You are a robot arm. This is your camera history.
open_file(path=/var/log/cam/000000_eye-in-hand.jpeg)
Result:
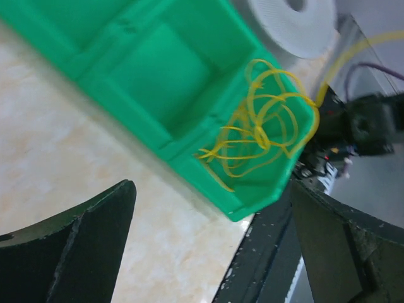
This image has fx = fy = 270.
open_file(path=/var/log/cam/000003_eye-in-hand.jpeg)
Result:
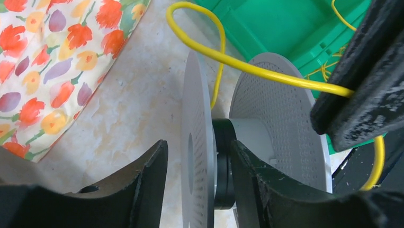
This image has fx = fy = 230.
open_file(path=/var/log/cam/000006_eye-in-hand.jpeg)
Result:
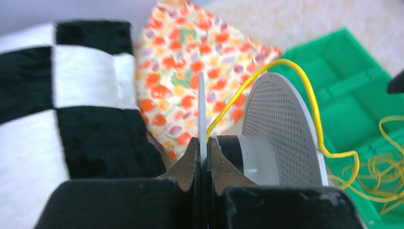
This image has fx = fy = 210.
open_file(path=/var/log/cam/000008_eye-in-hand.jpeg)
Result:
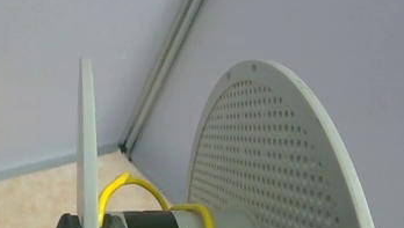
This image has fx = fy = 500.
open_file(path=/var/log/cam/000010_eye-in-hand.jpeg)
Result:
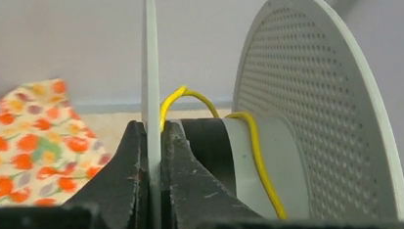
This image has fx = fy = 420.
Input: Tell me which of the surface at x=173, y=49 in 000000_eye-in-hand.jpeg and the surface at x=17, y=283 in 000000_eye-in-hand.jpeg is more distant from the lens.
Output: the surface at x=173, y=49 in 000000_eye-in-hand.jpeg
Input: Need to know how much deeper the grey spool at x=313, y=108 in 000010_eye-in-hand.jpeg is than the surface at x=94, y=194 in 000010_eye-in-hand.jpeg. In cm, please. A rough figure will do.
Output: 7 cm
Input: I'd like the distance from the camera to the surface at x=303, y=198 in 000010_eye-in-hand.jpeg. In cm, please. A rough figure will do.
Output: 17 cm
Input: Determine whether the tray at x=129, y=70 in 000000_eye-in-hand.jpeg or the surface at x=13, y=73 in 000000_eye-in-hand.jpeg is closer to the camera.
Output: the surface at x=13, y=73 in 000000_eye-in-hand.jpeg
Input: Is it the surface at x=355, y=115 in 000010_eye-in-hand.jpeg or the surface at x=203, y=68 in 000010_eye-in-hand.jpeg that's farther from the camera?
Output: the surface at x=203, y=68 in 000010_eye-in-hand.jpeg
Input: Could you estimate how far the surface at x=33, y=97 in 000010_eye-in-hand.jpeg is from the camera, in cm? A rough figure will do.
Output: 74 cm
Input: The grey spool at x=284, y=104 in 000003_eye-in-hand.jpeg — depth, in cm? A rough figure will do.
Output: 16 cm
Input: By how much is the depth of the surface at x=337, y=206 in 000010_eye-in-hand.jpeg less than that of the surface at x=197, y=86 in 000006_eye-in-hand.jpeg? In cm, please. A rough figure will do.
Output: 36 cm
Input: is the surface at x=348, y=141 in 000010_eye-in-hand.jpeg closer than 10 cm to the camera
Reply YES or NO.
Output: NO
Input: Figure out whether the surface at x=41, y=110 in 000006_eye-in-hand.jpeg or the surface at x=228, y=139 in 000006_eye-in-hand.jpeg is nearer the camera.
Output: the surface at x=228, y=139 in 000006_eye-in-hand.jpeg
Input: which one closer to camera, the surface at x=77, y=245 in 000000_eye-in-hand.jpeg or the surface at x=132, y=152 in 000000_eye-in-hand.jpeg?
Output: the surface at x=77, y=245 in 000000_eye-in-hand.jpeg
